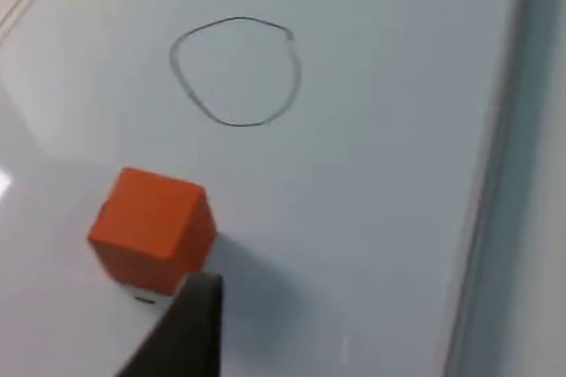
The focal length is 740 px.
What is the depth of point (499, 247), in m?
0.426
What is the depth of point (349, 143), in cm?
47.8
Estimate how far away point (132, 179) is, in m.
0.416
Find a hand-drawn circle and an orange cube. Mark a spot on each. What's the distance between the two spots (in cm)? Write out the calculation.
Hand-drawn circle: at (193, 94), depth ≈ 52.1 cm
Orange cube: at (151, 234), depth ≈ 39.2 cm
Gap in the image plane ≈ 8.1 cm
Depth gap = 52.1 − 39.2 = 12.9 cm
Straight-line distance = √(gap in the image plane² + depth gap²) = √(8.1² + 12.9²) = 15.2 cm
